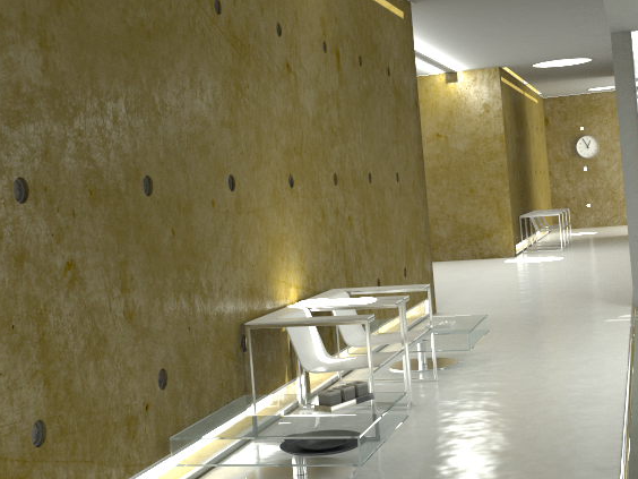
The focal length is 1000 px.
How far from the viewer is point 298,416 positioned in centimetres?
486

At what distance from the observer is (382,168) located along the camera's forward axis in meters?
8.94

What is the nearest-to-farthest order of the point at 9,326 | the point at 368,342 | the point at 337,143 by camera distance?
the point at 9,326, the point at 368,342, the point at 337,143

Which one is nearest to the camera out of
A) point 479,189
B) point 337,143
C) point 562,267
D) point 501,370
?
point 501,370

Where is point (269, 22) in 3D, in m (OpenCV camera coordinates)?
(-0.32, -1.40, 6.39)

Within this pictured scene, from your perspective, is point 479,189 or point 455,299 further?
point 479,189

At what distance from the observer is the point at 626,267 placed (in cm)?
1380

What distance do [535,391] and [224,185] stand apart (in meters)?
2.42

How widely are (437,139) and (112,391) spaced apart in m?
13.8

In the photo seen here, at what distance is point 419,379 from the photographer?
7017 millimetres

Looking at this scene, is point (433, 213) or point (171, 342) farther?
point (433, 213)

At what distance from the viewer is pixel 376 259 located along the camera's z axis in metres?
8.50

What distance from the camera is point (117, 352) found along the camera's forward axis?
14.3ft

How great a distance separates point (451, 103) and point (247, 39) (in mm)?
11798

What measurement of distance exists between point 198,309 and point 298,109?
2.13 metres

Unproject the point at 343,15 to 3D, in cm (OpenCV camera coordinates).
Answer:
(20, -182, 804)

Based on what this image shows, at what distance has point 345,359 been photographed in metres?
6.01

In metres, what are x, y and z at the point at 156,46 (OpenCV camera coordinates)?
(-0.79, -0.94, 4.85)

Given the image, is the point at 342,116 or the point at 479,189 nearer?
the point at 342,116

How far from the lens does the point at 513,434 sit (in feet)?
17.6

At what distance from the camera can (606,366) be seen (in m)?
6.98

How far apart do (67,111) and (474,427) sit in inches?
113

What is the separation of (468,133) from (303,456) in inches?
526
